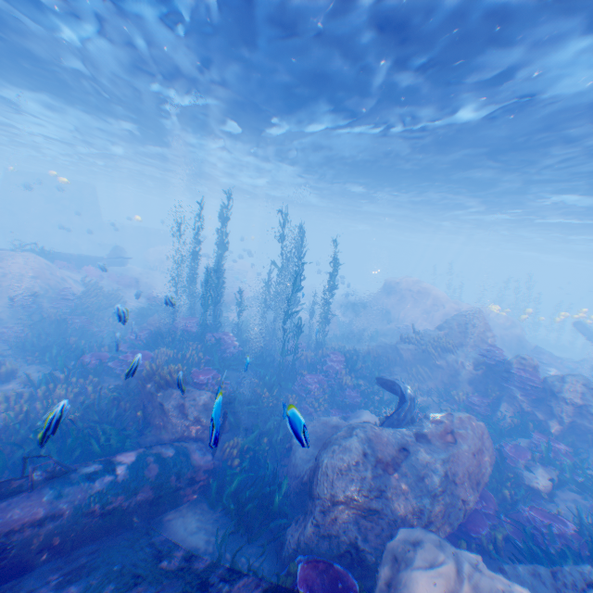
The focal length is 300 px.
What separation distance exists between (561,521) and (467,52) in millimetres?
12834

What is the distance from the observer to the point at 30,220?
116 feet

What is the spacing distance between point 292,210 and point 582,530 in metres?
44.9

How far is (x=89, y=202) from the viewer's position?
130ft

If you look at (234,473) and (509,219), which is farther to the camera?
(509,219)

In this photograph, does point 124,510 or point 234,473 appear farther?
point 234,473

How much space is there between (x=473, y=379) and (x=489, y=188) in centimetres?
1446

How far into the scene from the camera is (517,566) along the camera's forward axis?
6.09 m

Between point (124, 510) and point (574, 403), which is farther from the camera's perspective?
point (574, 403)

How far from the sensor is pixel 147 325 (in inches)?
665

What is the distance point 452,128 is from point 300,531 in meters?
15.9

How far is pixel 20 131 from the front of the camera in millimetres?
25312

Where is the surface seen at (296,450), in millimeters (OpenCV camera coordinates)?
(14, 4813, 9250)

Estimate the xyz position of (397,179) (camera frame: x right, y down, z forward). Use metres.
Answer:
(7.54, -8.71, 22.03)

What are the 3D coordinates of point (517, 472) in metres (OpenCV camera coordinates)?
(7.14, 5.67, 9.58)

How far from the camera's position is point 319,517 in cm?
632

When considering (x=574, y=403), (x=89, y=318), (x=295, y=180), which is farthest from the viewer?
(x=295, y=180)

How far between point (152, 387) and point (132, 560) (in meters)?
5.30

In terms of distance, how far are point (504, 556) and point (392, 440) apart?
376 centimetres

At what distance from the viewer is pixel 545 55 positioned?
27.5ft

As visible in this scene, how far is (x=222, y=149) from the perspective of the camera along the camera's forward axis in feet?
70.8

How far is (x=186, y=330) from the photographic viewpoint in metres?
15.2

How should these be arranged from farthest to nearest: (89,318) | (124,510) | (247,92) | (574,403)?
(89,318) → (247,92) → (574,403) → (124,510)
